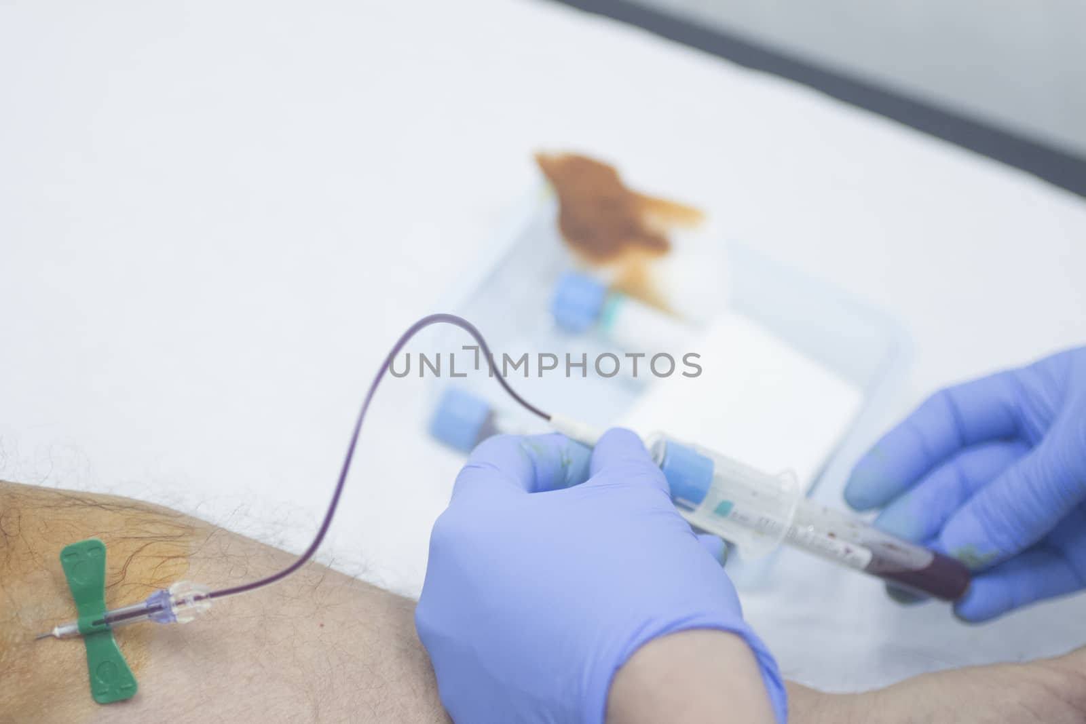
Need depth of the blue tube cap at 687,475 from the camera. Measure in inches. 10.2 inches
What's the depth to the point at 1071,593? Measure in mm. 297 millimetres
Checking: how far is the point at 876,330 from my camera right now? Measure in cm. 32.1 centimetres
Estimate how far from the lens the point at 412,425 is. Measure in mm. 305 millimetres
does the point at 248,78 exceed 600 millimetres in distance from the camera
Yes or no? no
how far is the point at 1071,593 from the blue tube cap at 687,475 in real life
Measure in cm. 11.9 centimetres
